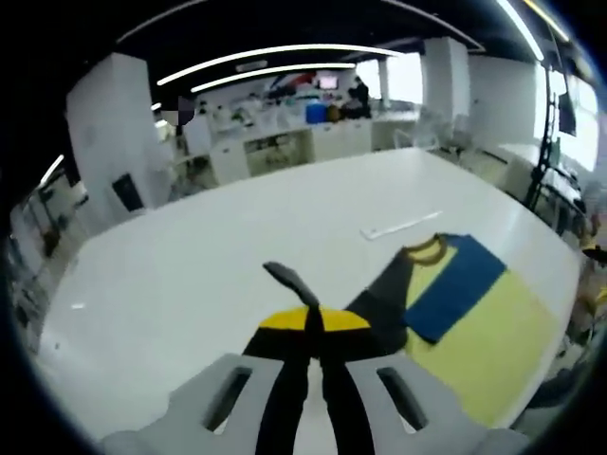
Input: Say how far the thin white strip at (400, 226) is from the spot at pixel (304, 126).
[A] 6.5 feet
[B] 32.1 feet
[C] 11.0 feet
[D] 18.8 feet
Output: [A] 6.5 feet
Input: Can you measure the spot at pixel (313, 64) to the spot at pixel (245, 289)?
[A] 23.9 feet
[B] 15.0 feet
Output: [A] 23.9 feet
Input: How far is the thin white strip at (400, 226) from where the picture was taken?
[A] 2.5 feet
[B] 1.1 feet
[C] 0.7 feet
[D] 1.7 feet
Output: [D] 1.7 feet
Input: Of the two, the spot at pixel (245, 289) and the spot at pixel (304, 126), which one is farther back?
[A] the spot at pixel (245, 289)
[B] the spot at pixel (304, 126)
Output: [B] the spot at pixel (304, 126)
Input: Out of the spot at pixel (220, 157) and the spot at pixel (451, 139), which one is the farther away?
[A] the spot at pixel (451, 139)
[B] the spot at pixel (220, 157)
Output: [A] the spot at pixel (451, 139)
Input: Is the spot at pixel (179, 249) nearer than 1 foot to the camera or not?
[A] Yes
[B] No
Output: [B] No
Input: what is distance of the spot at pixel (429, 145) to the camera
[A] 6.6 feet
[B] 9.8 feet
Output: [A] 6.6 feet
